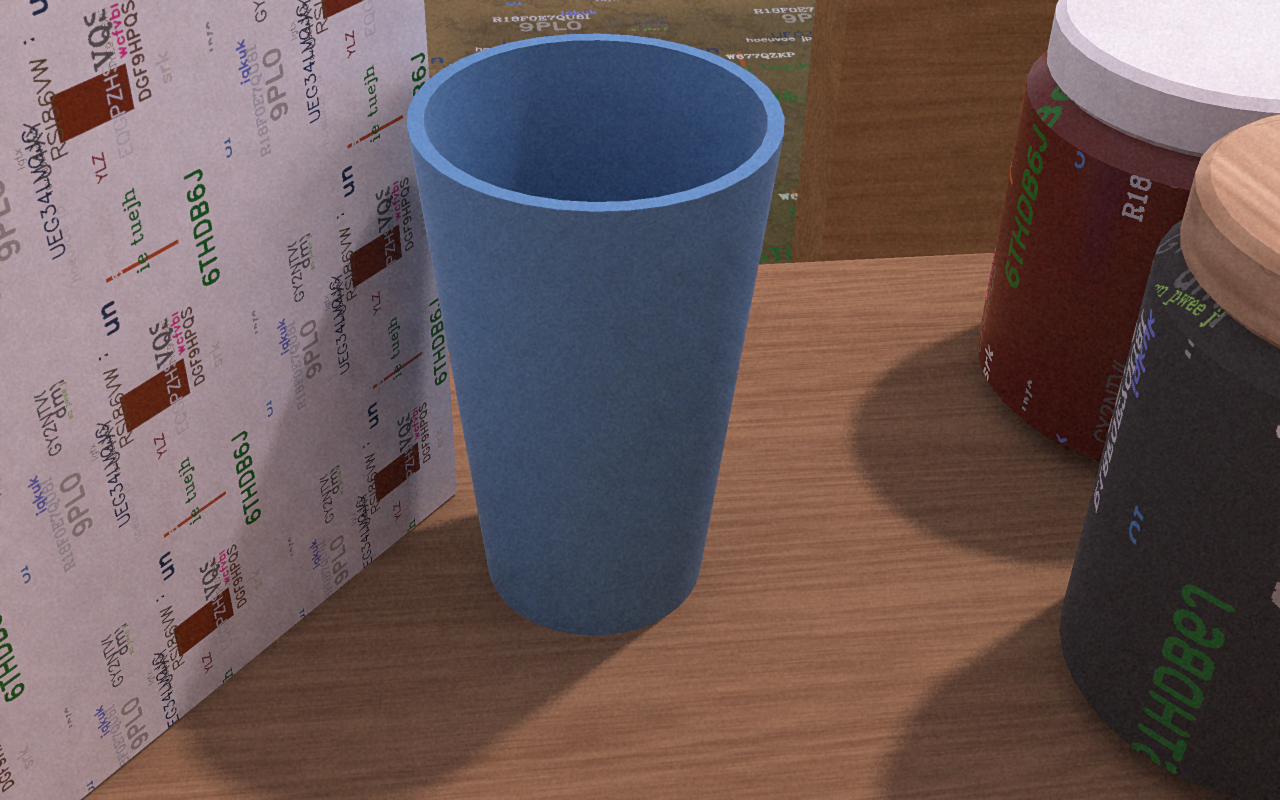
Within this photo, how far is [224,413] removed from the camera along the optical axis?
286mm

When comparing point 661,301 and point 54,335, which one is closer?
point 54,335

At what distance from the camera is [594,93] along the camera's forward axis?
31.1cm

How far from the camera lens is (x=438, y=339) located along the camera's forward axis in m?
0.334

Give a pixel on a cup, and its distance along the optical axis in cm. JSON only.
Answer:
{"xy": [595, 304], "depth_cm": 26.8}

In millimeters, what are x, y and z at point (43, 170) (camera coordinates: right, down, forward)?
(-89, -34, 232)

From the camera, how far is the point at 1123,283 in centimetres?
34.2

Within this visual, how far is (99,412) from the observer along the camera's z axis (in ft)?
0.853

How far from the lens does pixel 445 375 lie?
1.120 feet

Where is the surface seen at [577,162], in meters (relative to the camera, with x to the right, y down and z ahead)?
(-0.013, -0.048, 0.319)

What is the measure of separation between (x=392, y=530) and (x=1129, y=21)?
19.7cm

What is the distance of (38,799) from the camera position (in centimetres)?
28.3

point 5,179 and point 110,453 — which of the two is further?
point 110,453

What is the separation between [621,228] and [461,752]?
112 mm

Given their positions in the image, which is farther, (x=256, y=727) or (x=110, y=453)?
(x=256, y=727)

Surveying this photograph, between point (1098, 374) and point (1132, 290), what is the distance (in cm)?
2.4

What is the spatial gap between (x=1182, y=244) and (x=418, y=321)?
0.496 ft

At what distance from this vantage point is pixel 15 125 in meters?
0.225
